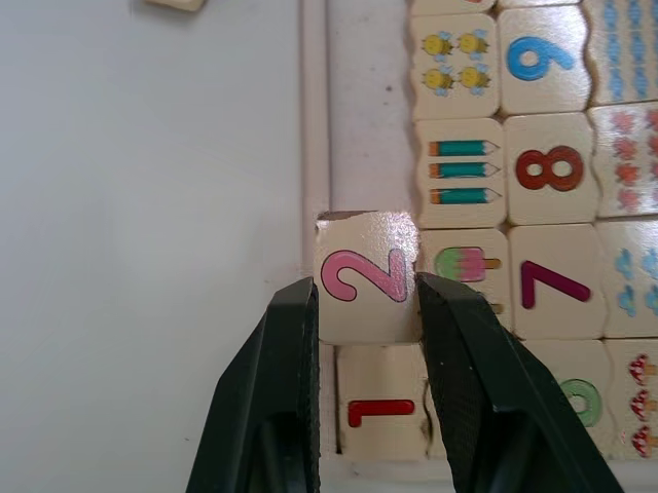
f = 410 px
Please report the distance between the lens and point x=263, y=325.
It's roughly 76 mm from the lens.
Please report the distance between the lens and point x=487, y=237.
It's roughly 126 mm from the lens.
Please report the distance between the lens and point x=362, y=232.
It's roughly 100 mm from the lens.
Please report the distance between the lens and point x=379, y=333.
It's roughly 95 mm from the lens.
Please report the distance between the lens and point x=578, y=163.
It's roughly 125 mm from the lens.
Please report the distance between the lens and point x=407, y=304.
It's roughly 96 mm from the lens.
